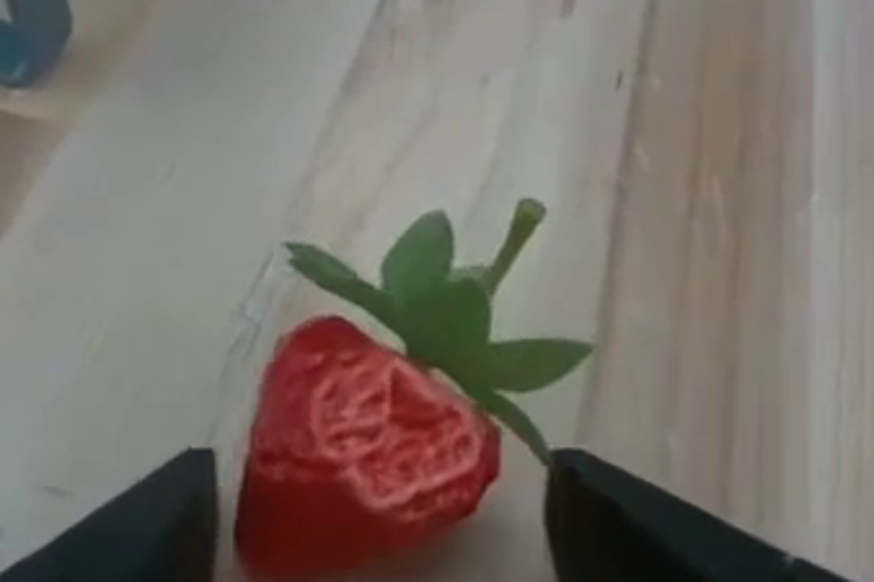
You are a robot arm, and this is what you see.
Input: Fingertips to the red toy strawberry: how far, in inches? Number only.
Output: 0.5
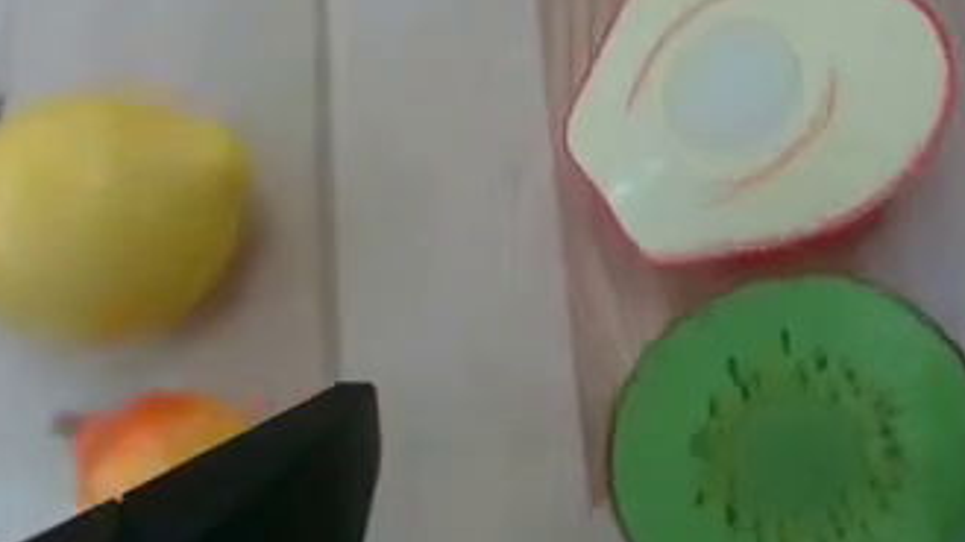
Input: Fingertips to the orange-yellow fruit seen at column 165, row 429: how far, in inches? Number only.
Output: 3.6
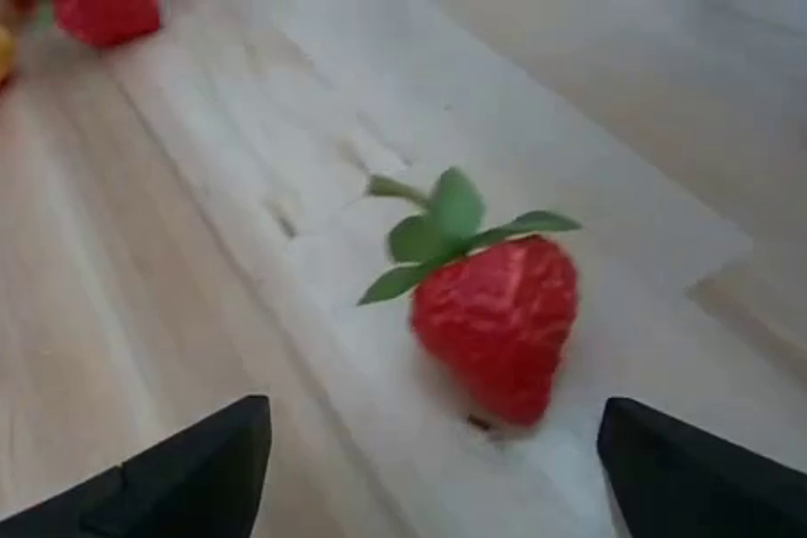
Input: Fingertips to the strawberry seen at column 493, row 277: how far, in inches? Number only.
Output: 1.1
